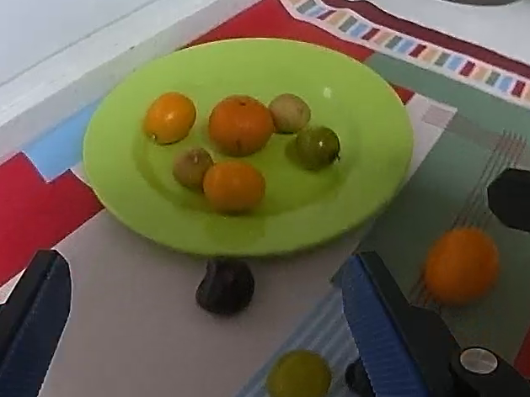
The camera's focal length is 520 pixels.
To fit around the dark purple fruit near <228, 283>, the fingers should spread 27 millimetres.
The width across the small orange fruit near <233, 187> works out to 35 millimetres.
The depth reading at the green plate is 288 millimetres.
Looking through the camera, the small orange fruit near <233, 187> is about 285 millimetres away.
